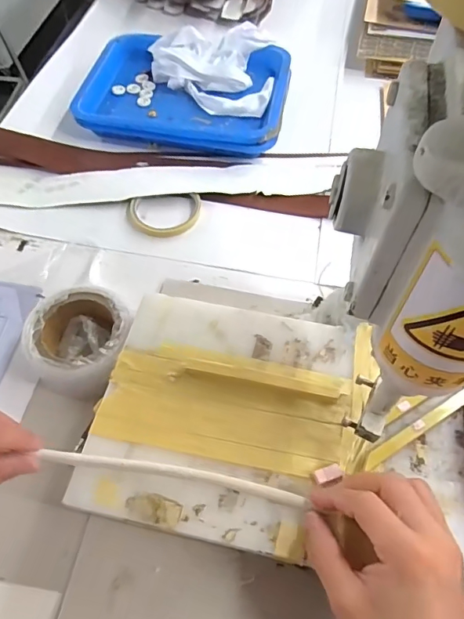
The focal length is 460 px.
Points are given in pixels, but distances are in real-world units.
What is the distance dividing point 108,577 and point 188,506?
0.316ft

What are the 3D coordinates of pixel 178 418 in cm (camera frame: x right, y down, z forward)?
(-4.5, 9.1, 38.7)

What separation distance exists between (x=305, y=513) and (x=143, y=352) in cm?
18.7

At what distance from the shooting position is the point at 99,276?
1.714ft

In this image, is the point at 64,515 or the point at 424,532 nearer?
the point at 424,532

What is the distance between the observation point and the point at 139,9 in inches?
31.95

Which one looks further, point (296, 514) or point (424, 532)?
point (296, 514)

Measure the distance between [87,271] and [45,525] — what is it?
0.860ft

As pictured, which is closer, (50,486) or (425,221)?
(425,221)

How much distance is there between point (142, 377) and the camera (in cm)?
39.9

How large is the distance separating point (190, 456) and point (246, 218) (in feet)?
1.028

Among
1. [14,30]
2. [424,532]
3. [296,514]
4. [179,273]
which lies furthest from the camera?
[14,30]

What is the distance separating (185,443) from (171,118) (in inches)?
18.24

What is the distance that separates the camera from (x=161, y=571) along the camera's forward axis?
1.219 ft

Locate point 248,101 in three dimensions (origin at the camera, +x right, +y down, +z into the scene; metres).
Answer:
(0.023, -0.289, 0.644)

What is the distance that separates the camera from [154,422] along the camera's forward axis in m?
0.384

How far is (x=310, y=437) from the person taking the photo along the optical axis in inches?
14.68

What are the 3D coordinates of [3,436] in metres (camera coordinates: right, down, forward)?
(-0.162, 0.090, 0.328)

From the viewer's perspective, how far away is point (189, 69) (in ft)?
2.156

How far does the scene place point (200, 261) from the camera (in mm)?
547

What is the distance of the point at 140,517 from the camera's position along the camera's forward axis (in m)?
0.342

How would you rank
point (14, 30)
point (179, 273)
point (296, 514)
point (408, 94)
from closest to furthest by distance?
point (408, 94) → point (296, 514) → point (179, 273) → point (14, 30)

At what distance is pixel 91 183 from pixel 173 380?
321 millimetres
